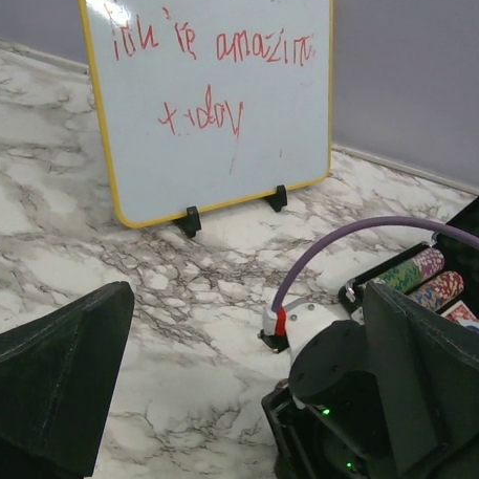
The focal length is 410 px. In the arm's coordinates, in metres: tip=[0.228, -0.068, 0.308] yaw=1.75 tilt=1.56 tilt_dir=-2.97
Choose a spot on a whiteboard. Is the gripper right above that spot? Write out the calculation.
Whiteboard: at (212, 73)
Going straight down, the gripper lands at: (136, 459)
Gap right in the image ≈ -0.006 m, ignoring height (the point only appears right of the landing spot because of the viewpoint)
Gap up in the image ≈ 0.387 m
Image right, in the arm's axes = (cos(yaw), sin(yaw)) = (cos(1.75), sin(1.75)) = (-0.178, 0.984)
Image up, in the arm's axes = (-sin(yaw), cos(yaw)) = (-0.984, -0.178)
Move = gap right × image right + gap up × image up = -0.006 × (-0.178, 0.984) + 0.387 × (-0.984, -0.178) = (-0.380, -0.075) m
New position = tip + move = (0.228, -0.068) + (-0.380, -0.075) = (-0.152, -0.143) m
Length of the move = √((-0.380)² + (-0.075)²) = 0.387 m
Lined up (within 0.02 m)? 0.387 ≥ 0.02, so no
